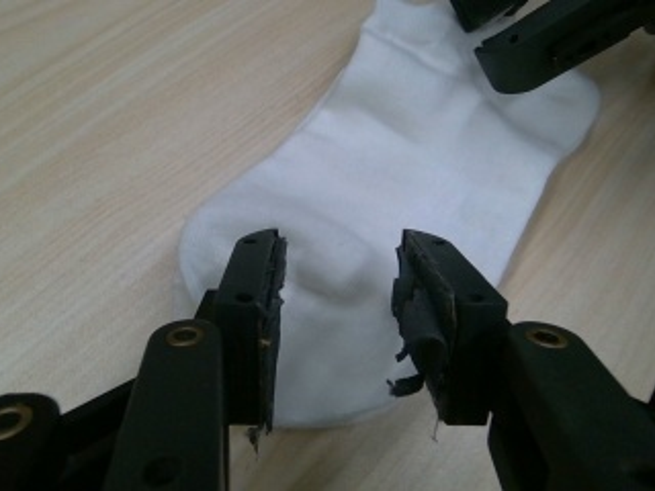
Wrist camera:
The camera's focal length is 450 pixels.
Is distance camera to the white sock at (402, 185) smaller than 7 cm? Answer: nope
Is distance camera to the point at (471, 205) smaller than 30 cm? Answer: yep
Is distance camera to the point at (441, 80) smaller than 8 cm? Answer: nope
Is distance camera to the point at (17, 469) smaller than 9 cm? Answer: yep
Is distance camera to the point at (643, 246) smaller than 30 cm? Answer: yep
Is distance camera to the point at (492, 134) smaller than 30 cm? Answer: yep
